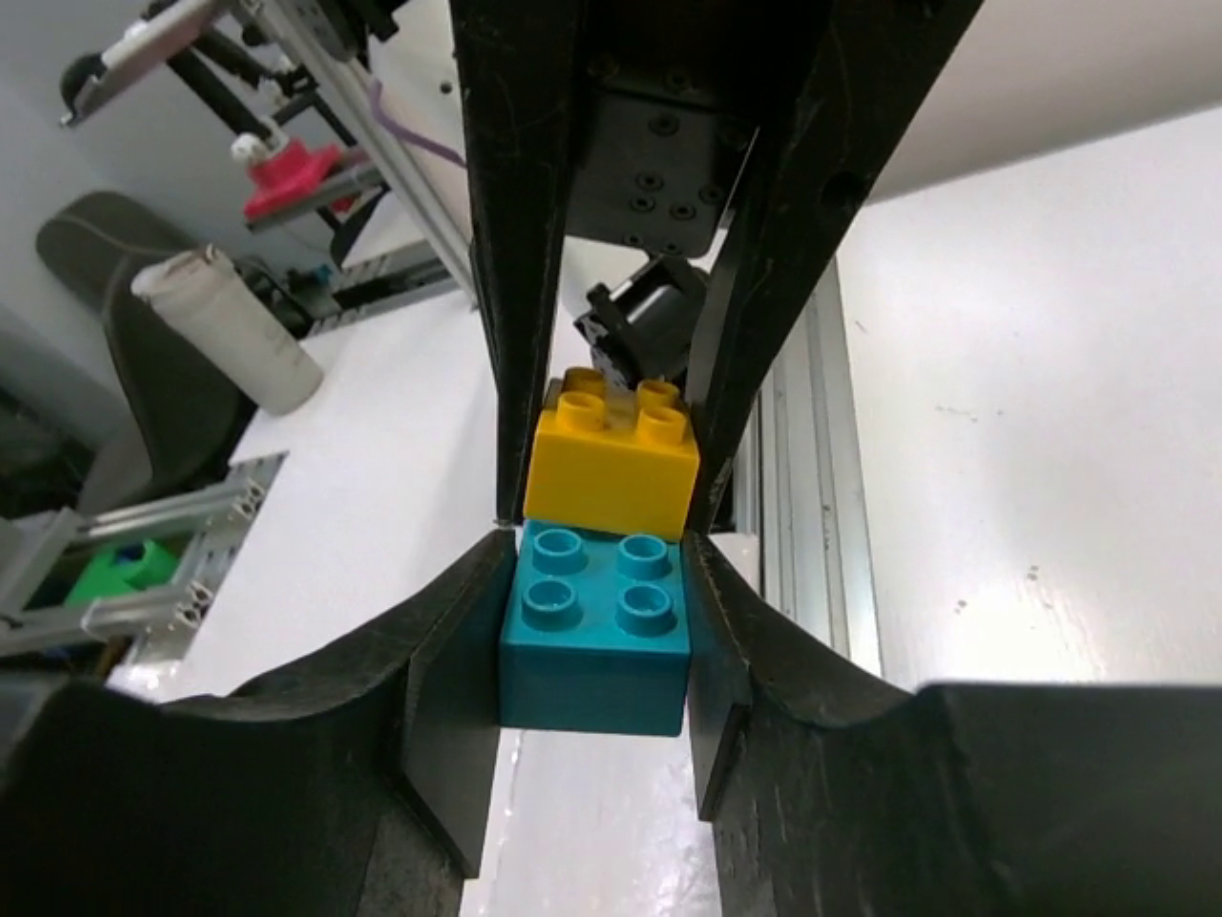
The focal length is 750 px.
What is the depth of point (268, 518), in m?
0.733
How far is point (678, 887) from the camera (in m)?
0.367
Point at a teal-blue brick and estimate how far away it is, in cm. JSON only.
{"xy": [596, 644], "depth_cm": 12.0}
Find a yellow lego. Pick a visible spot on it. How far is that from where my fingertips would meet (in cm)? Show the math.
Where the fingertips would meet: pixel (598, 549), depth ≈ 14.9 cm
Yellow lego: pixel (617, 459), depth ≈ 14.2 cm
Ahead = object depth − fingertip depth = 14.2 − 14.9 = -0.7 cm
Right of the fingertips ≈ 0.4 cm
Down from the fingertips ≈ -1.8 cm
Distance = √(ahead² + right² + down²) = √((-0.7)² + 0.4² + (-1.8)²) = 2.0 cm
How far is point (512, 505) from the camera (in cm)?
15.7
